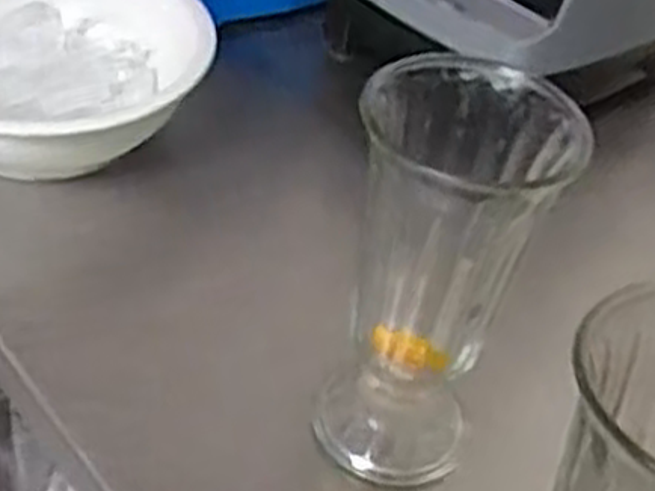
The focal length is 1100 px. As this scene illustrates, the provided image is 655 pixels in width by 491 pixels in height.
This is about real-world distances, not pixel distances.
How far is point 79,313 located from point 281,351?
0.384 feet

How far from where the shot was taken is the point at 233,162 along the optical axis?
2.407 ft

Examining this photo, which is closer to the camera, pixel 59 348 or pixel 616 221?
pixel 59 348

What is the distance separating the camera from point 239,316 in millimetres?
569

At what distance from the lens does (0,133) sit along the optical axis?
1.917 ft

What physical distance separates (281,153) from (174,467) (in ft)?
0.929

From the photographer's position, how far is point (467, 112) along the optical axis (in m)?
0.452

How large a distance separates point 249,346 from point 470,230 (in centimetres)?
16.4

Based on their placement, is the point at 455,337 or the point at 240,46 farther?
the point at 240,46

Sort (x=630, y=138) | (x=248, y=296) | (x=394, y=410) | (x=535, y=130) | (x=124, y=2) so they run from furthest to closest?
(x=630, y=138), (x=124, y=2), (x=248, y=296), (x=394, y=410), (x=535, y=130)

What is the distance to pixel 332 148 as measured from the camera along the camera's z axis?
2.400ft

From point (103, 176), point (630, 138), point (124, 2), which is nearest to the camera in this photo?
point (103, 176)

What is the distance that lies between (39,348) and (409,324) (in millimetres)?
209

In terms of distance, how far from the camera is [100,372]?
54.9cm

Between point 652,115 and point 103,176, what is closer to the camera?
point 103,176

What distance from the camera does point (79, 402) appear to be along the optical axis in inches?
21.05

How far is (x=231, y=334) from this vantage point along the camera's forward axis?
558mm

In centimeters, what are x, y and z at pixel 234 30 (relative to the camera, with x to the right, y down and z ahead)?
(-7.0, -16.2, 82.0)

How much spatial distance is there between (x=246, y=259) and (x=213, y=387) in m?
0.099

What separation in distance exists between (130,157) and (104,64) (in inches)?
2.35

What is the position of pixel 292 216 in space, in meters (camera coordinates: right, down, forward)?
(-0.021, -0.017, 0.644)

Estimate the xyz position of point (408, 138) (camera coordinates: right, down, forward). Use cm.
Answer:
(3.2, -4.3, 44.3)

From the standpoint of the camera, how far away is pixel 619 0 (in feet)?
2.448
